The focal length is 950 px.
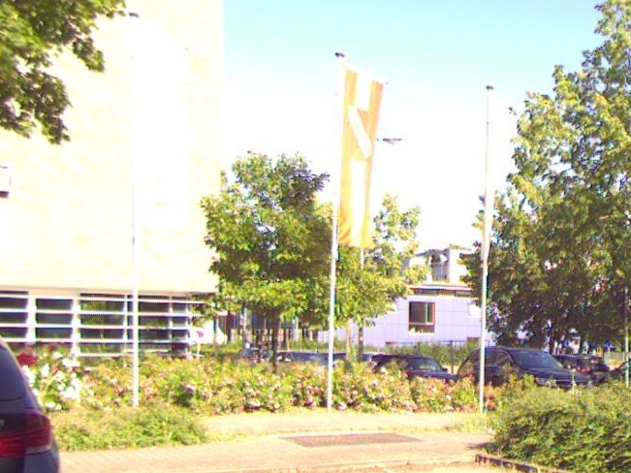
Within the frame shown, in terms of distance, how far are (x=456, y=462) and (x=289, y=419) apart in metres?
3.64

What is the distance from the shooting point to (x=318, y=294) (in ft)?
57.6

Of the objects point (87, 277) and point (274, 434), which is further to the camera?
point (87, 277)

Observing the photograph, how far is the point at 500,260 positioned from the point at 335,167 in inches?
1101

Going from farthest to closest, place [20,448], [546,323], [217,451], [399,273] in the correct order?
[546,323]
[399,273]
[217,451]
[20,448]

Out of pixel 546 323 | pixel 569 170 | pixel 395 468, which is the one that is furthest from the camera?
pixel 546 323

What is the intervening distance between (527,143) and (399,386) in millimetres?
6667

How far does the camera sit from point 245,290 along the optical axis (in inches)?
665

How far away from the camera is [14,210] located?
2259 cm

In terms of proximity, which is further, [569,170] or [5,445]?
[569,170]

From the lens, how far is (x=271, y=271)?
1979cm

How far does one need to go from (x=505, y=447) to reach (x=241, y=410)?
5.09 meters

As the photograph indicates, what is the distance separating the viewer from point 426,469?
31.8 ft

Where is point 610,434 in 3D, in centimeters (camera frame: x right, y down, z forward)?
(306, 197, 950)

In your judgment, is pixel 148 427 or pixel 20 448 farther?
pixel 148 427

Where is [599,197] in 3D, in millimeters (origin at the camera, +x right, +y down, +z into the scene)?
(6014, -821, 19814)

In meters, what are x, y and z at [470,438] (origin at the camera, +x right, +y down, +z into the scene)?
(1.92, 2.39, 11.50)

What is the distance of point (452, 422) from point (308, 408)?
7.73 feet

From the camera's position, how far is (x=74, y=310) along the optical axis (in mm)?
23435

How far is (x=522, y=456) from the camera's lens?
10047mm

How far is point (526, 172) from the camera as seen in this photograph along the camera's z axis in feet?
69.9

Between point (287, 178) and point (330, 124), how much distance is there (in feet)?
7.98

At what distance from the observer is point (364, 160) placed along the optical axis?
17856mm
